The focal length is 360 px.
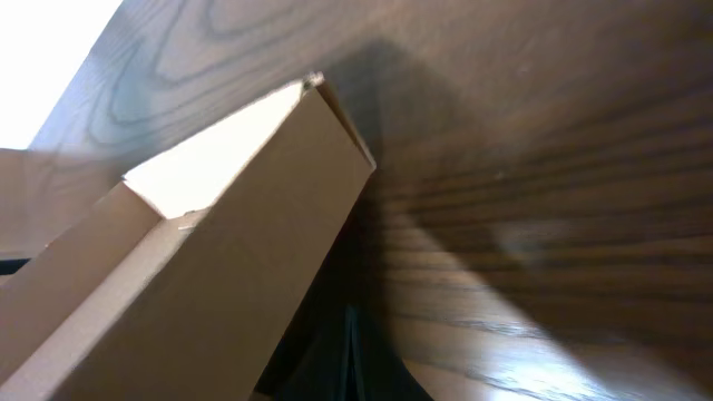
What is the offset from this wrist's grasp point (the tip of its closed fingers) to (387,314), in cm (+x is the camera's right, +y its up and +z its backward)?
(1.3, -0.8, -3.8)

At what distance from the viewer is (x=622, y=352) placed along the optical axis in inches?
3.43

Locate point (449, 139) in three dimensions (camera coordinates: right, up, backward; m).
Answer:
(0.032, 0.019, -0.118)

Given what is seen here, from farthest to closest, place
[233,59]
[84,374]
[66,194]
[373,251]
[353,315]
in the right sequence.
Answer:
[66,194] > [233,59] > [373,251] > [353,315] > [84,374]

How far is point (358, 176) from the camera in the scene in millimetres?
115

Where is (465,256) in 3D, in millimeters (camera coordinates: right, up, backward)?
(35, -18, -114)

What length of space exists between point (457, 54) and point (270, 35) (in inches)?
4.30

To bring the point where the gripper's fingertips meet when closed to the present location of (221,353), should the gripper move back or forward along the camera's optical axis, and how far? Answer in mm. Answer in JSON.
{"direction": "back", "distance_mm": 18}

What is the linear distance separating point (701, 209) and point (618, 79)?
35 mm

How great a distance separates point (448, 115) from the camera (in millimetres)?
119

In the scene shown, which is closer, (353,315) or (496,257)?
(353,315)

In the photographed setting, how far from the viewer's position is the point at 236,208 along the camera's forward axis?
0.264 ft

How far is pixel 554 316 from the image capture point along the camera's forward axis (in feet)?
0.318

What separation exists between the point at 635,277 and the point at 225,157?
0.145 m

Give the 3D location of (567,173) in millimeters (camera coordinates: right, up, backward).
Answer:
(57, 7, -96)

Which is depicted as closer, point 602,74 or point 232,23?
point 602,74

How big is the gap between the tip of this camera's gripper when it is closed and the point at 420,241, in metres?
0.043

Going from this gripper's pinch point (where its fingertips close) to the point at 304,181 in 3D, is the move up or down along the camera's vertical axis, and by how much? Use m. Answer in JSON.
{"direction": "up", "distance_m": 0.040}

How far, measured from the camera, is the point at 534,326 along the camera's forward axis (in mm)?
100

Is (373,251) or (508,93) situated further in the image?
(373,251)

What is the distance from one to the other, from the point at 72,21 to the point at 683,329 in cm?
57.3

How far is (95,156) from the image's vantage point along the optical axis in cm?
40.0

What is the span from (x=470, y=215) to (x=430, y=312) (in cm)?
3.6

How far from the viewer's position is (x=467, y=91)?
0.376ft

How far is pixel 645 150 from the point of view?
0.279ft

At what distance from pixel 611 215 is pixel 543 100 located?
3.5 centimetres

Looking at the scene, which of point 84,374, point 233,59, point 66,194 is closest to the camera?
point 84,374
